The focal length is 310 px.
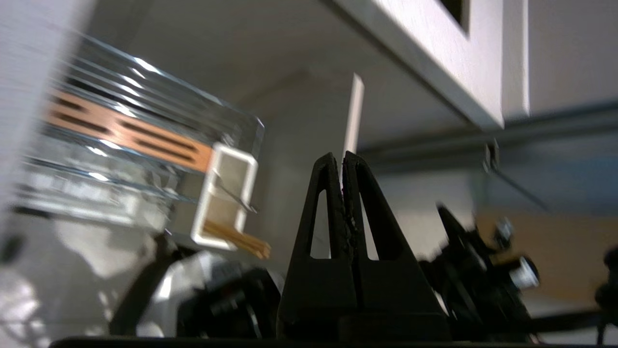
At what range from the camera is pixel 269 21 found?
0.486 metres

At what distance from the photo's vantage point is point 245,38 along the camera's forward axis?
52.3 centimetres

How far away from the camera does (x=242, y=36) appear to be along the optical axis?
52.1 cm

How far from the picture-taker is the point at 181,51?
1.872 feet

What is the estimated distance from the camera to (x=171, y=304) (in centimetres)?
78.1

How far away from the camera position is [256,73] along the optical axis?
61.3 cm

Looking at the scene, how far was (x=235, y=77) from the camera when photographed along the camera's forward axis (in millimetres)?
630
